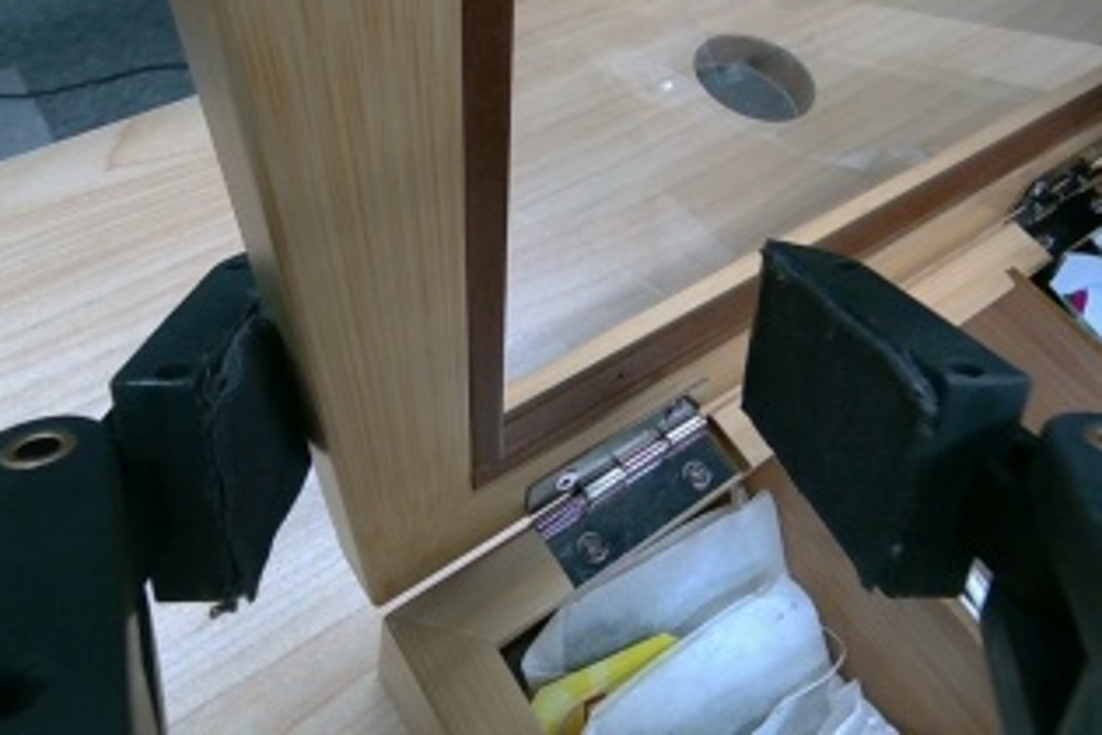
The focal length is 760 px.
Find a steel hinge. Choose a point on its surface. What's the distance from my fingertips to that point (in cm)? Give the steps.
Where the fingertips would meet: at (550, 329), depth: about 11.2 cm
Steel hinge: at (603, 502), depth: about 12.6 cm
Forward = object depth - fingertip depth = 12.6 - 11.2 = 1.4 cm
Right of the fingertips: about 1.0 cm
Down from the fingertips: about 2.9 cm
Total distance = sqrt(forward^2 + right^2 + down^2) = sqrt(1.4^2 + 1.0^2 + 2.9^2) = 3.4 cm
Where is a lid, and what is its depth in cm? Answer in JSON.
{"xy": [795, 75], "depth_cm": 30.9}
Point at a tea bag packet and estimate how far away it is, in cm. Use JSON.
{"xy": [666, 589], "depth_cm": 14.2}
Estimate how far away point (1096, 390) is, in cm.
15.6
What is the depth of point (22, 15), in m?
1.18
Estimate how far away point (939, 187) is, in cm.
15.4
